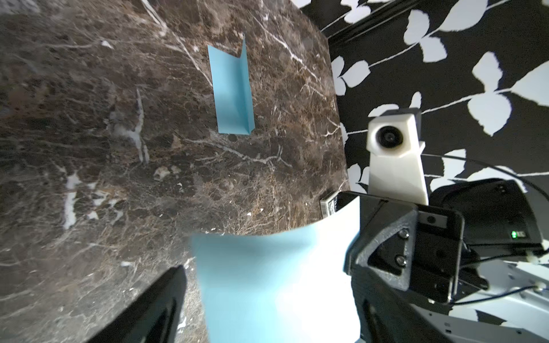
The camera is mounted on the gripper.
1. I'd like to know the vertical offset, gripper frame, from my fingers' line to the pale blue paper located at column 229, row 67.
82 millimetres up in the tool frame.
2. I'm aiming for the pale blue paper located at column 229, row 67: left or right from here?
I'd say left.
3. How far forward is the pale blue paper located at column 229, row 67, measured from the fingertips along where the gripper points?
Still 269 millimetres.
